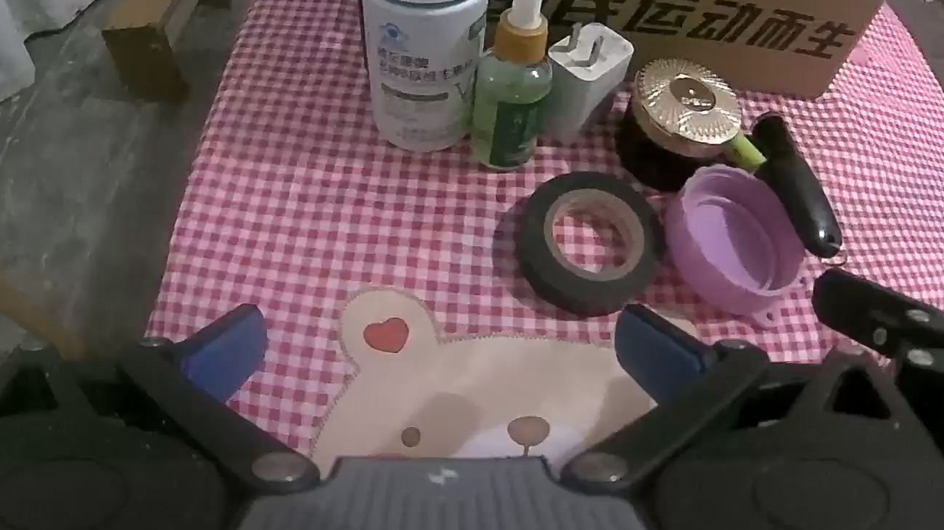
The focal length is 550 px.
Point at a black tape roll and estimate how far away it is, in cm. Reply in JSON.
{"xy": [583, 291], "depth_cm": 21.0}
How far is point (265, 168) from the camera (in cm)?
25.6
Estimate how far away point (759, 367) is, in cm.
8.0
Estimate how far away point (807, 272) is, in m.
0.23
